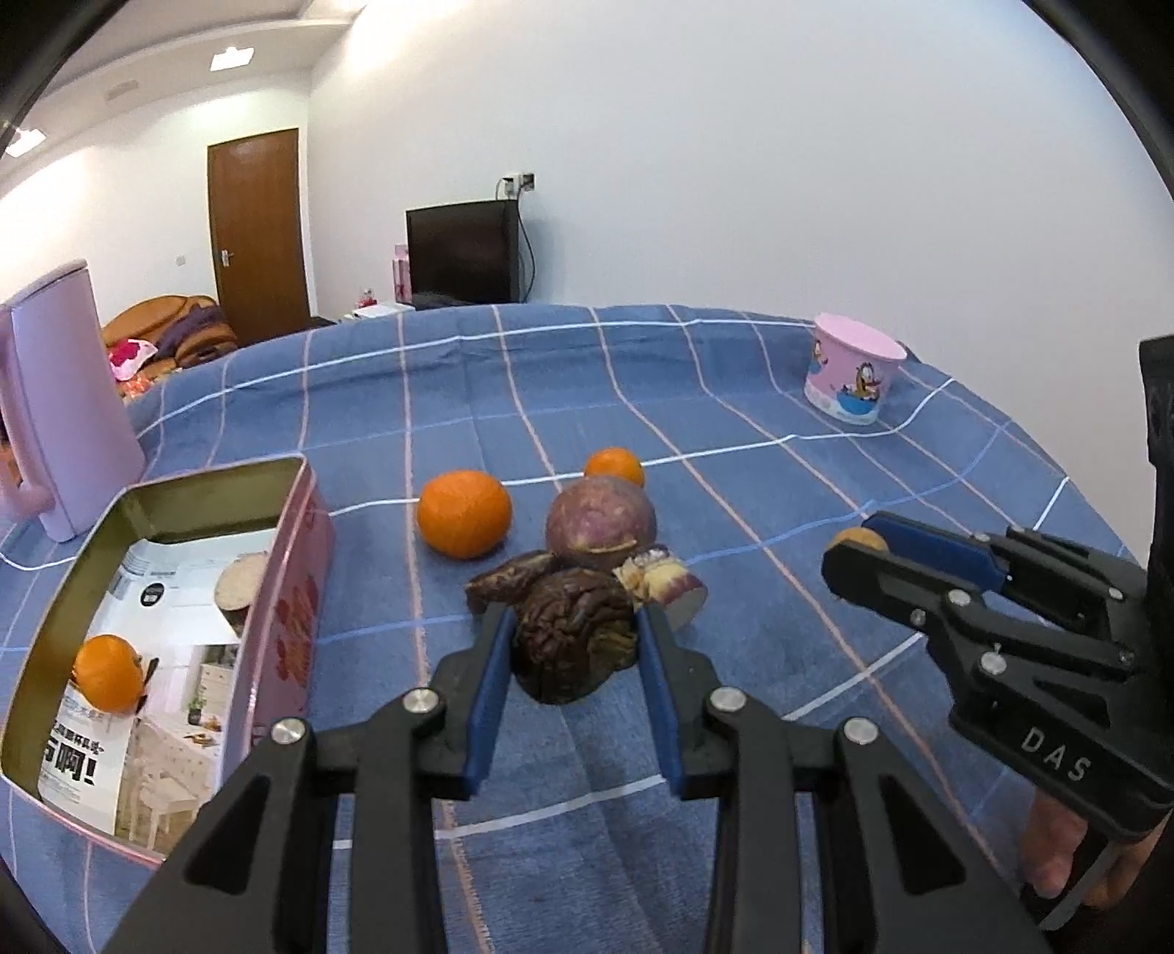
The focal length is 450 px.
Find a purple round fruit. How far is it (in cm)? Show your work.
Position in the image: (600, 522)
Opposite edges: (548, 515), (657, 529)
Size in the image = sqrt((657 - 548)^2 + (529 - 515)^2) = 110 px
Physical size ≈ 4.7 cm
Distance = focal length * physical size / size in the image = 450 * 4.7 / 110 = 19.2 cm
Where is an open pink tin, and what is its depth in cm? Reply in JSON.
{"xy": [290, 587], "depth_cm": 15.0}
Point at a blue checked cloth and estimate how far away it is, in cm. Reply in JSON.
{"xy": [734, 410], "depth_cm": 36.4}
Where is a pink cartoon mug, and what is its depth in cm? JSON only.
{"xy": [850, 379], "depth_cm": 34.9}
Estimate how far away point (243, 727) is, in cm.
9.2
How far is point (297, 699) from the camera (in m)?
0.134
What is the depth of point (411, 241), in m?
1.732
